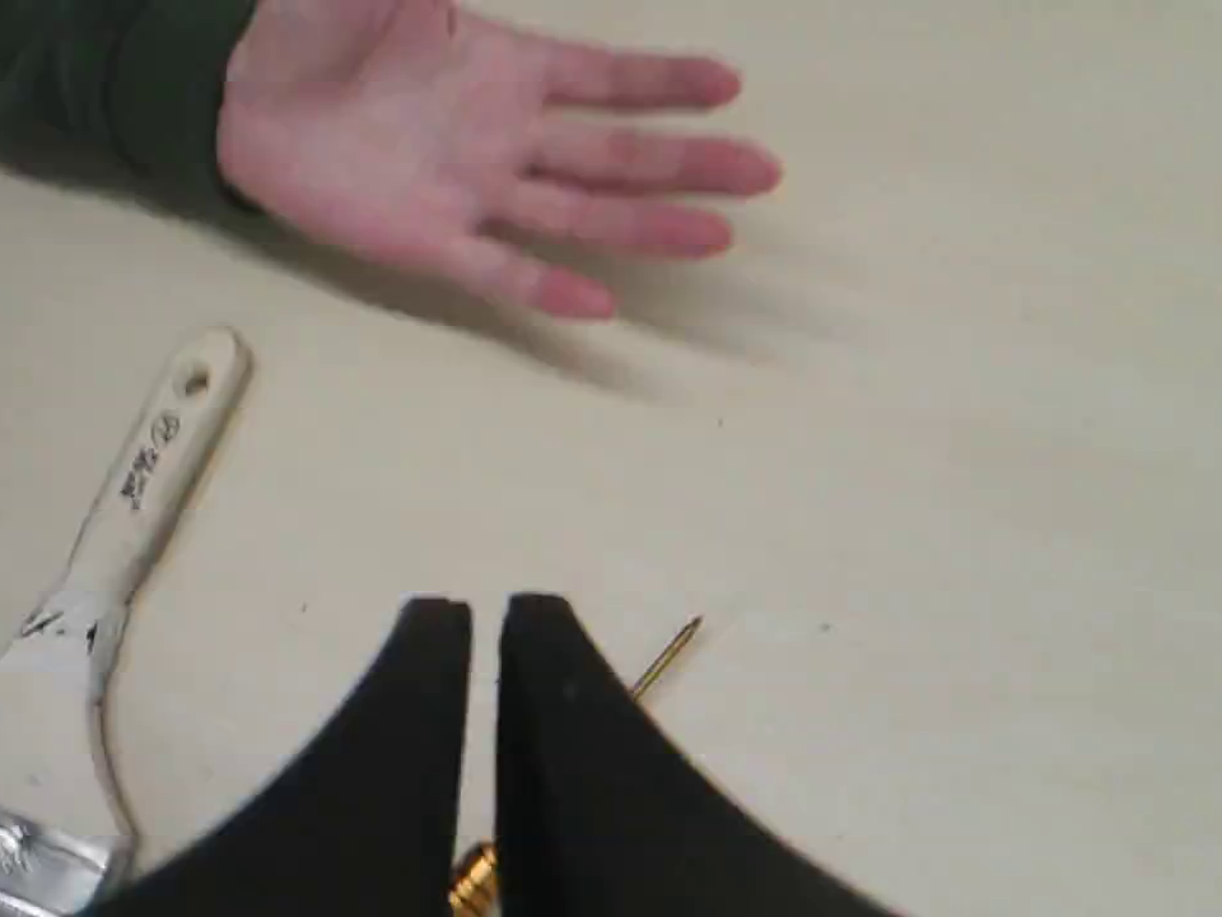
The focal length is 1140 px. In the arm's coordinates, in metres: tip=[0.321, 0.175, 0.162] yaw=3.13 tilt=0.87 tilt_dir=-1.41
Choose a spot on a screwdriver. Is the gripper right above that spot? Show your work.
Screwdriver: pixel (668, 656)
Going straight down, the gripper lands at: (613, 883)
Offset right in the picture ≈ 0.017 m
Offset up in the picture ≈ 0.058 m
Picture right, in the arm's axes = (cos(yaw), sin(yaw)) = (cos(3.13), sin(3.13)) = (-1.000, 0.012)
Picture up, in the arm's axes = (-sin(yaw), cos(yaw)) = (-0.012, -1.000)
Move = offset right × picture right + offset up × picture up = 0.017 × (-1.000, 0.012) + 0.058 × (-0.012, -1.000) = (-0.018, -0.058) m
Goal = tip + move = (0.321, 0.175) + (-0.018, -0.058) = (0.303, 0.117) m
Length of the move = √((-0.018)² + (-0.058)²) = 0.061 m
Lined up (within 0.02 m)? 0.061 ≥ 0.02, so no
